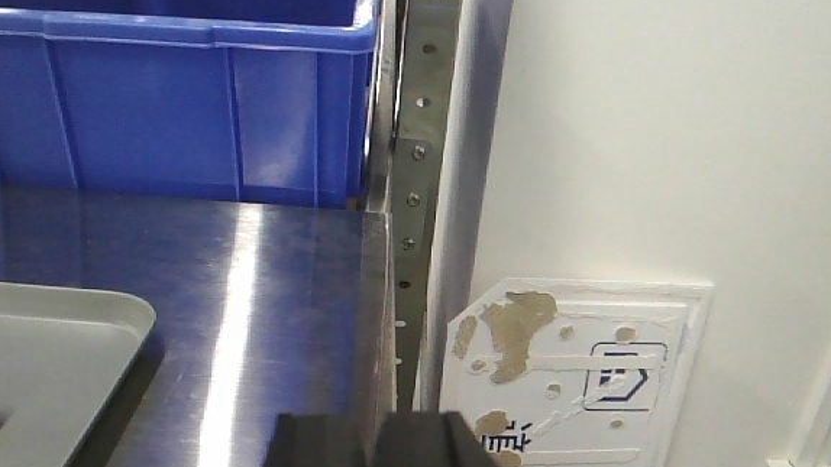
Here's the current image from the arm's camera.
- From the jaws, how far left or right is the tray at pixel (35,379) (cm)? Tell me briefly.
- About 15.6 cm left.
- How far does the hand need to go straight ahead to be even with the tray at pixel (35,379) (cm)? Tell me briefly.
- Looks like 20.1 cm.
